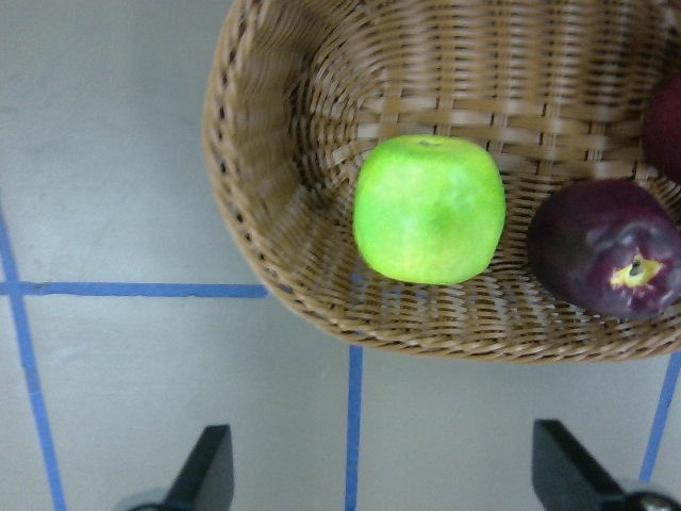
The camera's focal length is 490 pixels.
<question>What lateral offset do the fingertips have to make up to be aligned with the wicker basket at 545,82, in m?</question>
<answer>0.109 m to the right or so.</answer>
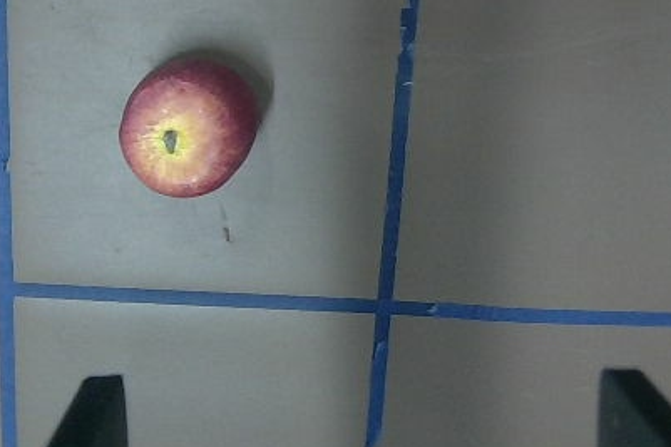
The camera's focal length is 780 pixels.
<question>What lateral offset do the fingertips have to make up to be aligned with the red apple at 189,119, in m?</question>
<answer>0.071 m to the left or so.</answer>
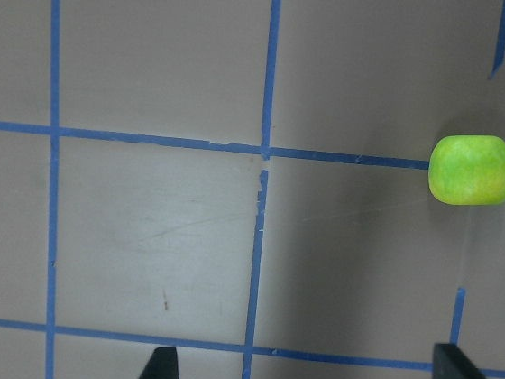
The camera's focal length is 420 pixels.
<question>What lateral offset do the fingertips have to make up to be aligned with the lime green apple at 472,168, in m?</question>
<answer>0.178 m to the right or so.</answer>
